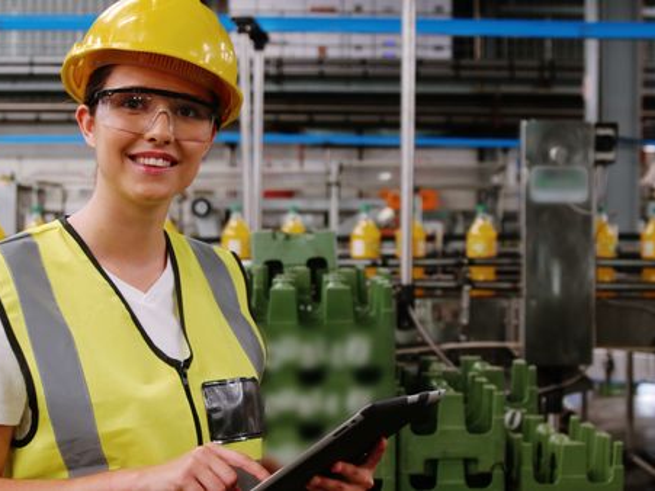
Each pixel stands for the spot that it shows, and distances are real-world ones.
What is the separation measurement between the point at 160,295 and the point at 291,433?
33.1 inches

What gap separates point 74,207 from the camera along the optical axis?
25.0 feet

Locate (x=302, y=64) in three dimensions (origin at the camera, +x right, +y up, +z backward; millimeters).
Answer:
(-270, 1991, -7632)

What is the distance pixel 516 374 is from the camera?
2416mm

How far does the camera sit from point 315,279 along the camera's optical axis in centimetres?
237

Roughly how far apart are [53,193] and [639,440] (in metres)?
6.28

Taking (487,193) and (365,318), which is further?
(487,193)

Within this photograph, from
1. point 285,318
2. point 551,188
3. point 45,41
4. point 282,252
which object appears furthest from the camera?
point 45,41

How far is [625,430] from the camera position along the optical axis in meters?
5.28

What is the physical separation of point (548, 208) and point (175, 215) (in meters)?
5.05

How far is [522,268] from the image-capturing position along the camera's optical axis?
10.3ft

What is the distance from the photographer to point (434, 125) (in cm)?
988

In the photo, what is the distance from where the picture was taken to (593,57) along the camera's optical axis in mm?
5568

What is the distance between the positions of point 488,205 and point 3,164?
7.81 metres

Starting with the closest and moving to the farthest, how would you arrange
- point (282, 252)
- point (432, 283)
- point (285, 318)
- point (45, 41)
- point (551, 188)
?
point (285, 318) < point (282, 252) < point (551, 188) < point (432, 283) < point (45, 41)

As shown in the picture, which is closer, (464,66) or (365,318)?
(365,318)

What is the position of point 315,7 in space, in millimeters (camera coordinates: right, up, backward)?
(-118, 2454, -7158)

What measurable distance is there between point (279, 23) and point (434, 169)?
4.17 metres

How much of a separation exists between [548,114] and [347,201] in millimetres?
3082

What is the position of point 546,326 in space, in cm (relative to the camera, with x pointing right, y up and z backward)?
(100, -37, -311)

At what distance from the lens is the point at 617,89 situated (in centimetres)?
556

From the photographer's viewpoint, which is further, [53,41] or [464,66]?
[53,41]

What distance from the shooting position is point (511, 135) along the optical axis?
10.2 meters
